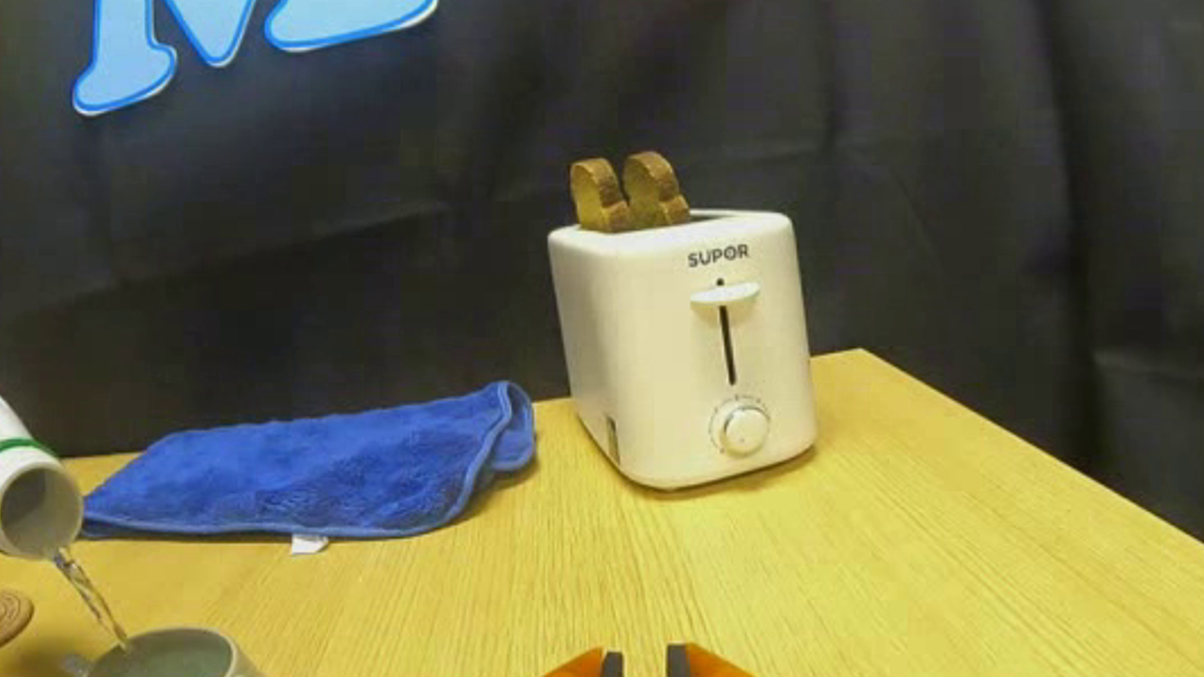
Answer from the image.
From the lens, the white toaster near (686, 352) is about 0.404 m away.
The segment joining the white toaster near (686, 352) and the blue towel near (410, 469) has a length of 0.197 m.
